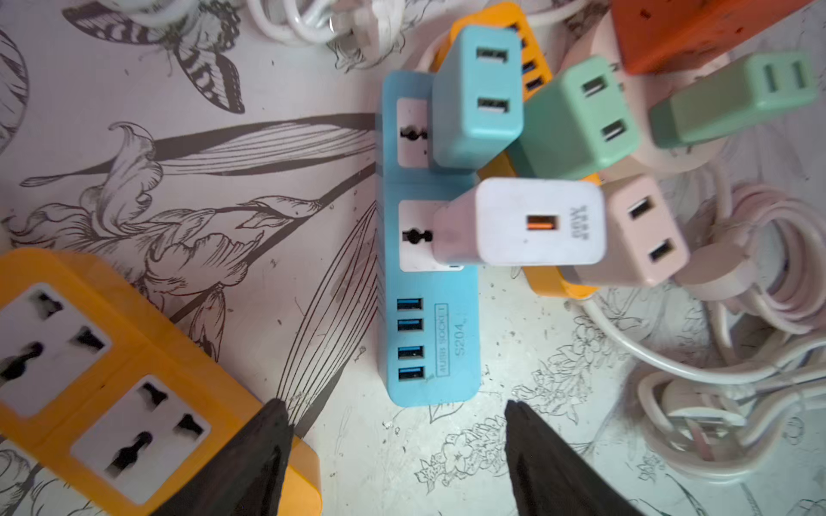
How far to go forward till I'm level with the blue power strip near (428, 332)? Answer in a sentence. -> The approach depth from the fingertips to the blue power strip near (428, 332) is about 4.9 cm.
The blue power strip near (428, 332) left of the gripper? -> No.
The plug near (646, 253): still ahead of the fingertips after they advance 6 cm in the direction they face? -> No.
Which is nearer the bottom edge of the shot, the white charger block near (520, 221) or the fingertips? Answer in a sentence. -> The fingertips are closer to the bottom edge than the white charger block near (520, 221).
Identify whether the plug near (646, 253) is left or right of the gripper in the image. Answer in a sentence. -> From the hand's current position, the plug near (646, 253) is to the right.
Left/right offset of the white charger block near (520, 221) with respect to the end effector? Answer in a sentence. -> With respect to the gripper tips, the lateral displacement of the white charger block near (520, 221) is 4.3 cm right.
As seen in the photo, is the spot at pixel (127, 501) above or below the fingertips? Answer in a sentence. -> In the photo, the spot at pixel (127, 501) is below the fingertips.
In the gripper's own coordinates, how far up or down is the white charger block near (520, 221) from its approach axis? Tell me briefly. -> Move 5.1 cm up.
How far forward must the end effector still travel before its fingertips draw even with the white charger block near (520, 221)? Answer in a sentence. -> To be level with the white charger block near (520, 221), the gripper must still advance 3.4 cm.
